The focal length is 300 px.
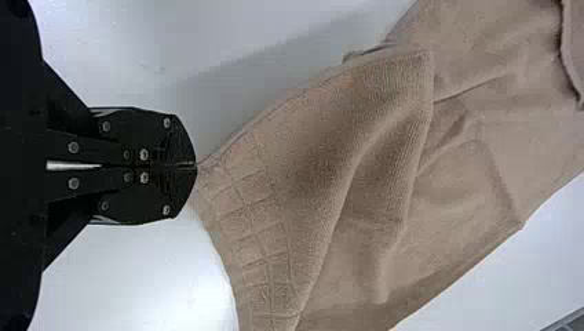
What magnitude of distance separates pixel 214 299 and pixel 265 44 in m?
0.25

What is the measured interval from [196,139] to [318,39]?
0.14 m

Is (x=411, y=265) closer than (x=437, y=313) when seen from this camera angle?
Yes

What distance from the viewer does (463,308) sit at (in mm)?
401

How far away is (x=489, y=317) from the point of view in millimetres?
422

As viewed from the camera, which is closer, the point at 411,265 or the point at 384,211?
the point at 384,211

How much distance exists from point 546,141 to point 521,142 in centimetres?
3.7

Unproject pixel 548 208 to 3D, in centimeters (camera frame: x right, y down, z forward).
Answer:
(33.1, 5.9, 38.9)

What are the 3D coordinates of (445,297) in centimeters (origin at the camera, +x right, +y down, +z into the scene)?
(19.4, 17.3, 38.6)

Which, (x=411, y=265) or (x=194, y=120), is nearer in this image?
(x=194, y=120)

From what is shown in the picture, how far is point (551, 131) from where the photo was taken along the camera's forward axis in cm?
34.6

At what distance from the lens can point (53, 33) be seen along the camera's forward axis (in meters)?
0.21

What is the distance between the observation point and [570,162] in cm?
36.7

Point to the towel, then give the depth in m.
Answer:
[310, 159], 0.247 m

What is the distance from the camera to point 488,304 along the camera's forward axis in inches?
16.24

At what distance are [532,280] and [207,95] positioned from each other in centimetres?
49.9

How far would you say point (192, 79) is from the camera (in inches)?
9.42

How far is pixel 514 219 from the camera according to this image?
371 millimetres
